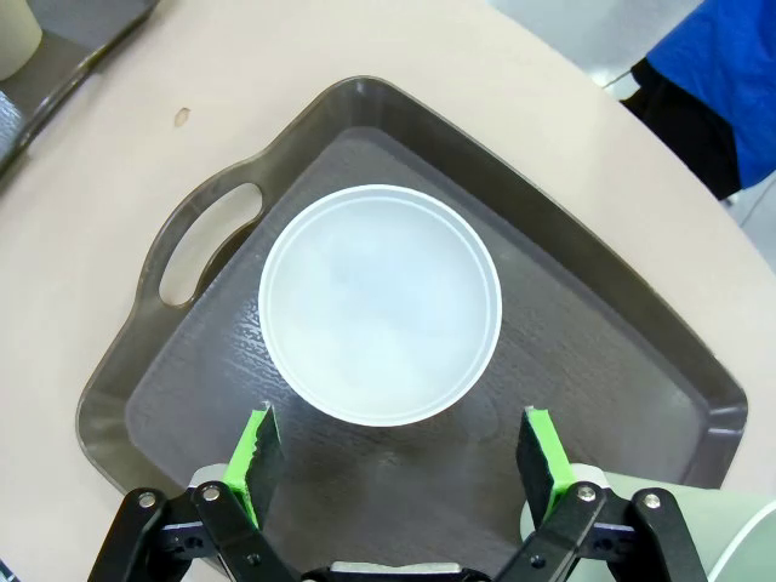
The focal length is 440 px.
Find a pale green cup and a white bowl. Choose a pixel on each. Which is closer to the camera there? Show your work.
Pale green cup: at (714, 532), depth: about 10.1 cm
White bowl: at (380, 303), depth: about 24.5 cm
Depths: 10.1 < 24.5
Answer: pale green cup
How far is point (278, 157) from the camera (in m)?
0.24
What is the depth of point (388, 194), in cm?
20.9
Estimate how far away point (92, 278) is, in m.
0.24
